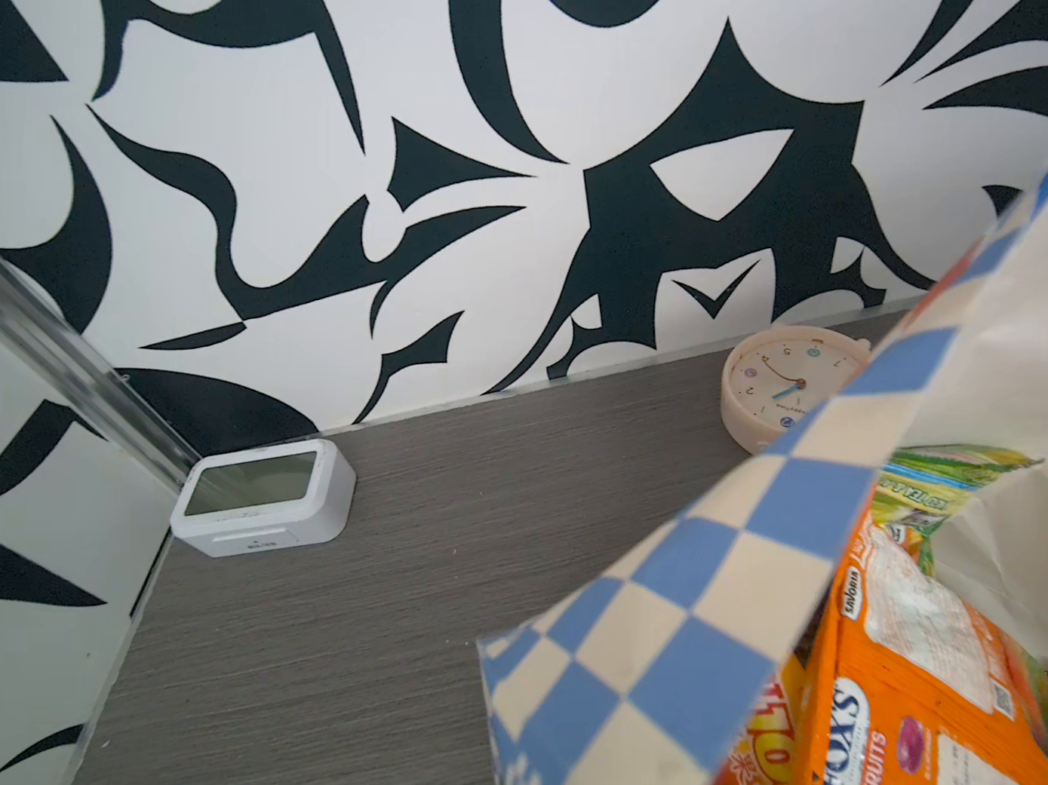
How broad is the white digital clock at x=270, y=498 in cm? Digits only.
8.3

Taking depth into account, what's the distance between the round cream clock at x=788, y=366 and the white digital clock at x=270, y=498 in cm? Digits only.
45.1

